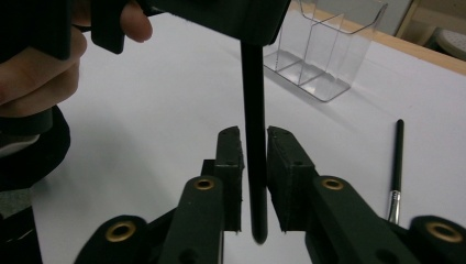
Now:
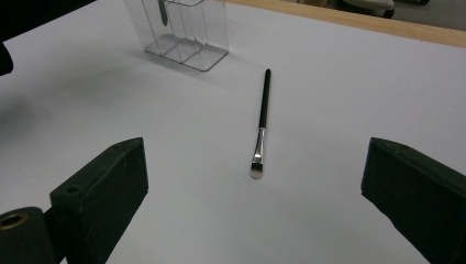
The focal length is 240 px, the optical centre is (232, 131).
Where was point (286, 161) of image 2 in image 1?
hidden
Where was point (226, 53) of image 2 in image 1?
[348, 88]
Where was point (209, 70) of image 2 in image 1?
[328, 102]
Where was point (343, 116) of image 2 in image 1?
out of view
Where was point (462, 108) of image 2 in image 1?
out of view
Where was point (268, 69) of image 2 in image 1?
[401, 120]
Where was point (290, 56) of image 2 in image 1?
[426, 110]
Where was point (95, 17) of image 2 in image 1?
hidden
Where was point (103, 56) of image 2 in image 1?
[216, 57]
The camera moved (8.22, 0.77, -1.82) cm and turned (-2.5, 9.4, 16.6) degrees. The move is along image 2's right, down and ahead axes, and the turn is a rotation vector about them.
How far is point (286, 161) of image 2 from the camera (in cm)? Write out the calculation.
In image 1: hidden, so can't triangulate
Depth ~ 21.9 cm
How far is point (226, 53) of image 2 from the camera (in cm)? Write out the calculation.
In image 1: (348, 88)
Lens distortion: small
Without the rotation = (348, 88) rotated by (2.5, -9.4, -16.6) degrees = (287, 55)
Shift in x = 287 - 226 = 61 px
Pixels from centre = 287 - 232 = 55 px
Depth = (focal length * move right - pixels from centre * move ahead) / shift = (240 * 8.22 - 55 * (-1.82)) / 61 = (1972.8 - (-100.1)) / 61 = 2072.9 / 61 = 34.0 cm
